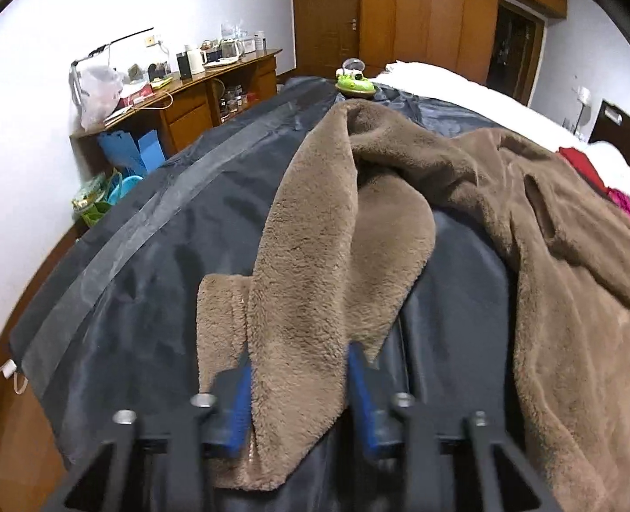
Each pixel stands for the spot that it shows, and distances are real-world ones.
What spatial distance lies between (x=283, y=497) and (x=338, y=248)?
0.119 metres

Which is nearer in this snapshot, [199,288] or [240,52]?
[199,288]

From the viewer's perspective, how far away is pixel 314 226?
127 mm

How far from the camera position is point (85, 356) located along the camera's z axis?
0.113 metres

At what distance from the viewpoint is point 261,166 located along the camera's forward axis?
24.2cm

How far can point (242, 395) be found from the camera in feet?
0.266

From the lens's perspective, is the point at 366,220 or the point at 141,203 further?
the point at 141,203

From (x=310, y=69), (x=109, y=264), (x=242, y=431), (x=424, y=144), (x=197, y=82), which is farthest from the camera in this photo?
(x=310, y=69)

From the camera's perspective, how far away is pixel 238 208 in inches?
7.94

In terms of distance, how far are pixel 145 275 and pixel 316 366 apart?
5.18 inches

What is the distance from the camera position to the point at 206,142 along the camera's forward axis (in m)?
0.284

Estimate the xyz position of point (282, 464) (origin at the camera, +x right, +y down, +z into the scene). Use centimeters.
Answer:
(-1.1, 7.8, 7.9)

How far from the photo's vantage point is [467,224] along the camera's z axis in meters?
0.198

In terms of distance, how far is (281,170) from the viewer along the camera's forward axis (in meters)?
0.237

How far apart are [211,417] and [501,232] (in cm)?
21.9

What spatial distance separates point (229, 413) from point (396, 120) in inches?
8.74

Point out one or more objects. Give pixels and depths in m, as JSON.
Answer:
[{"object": "wooden desk", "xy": [202, 99], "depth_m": 1.323}, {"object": "green toy", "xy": [354, 85], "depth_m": 0.390}, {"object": "dark sheet", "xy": [141, 288], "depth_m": 0.149}]

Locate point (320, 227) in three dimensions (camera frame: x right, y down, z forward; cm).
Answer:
(0.3, -1.4, 12.7)
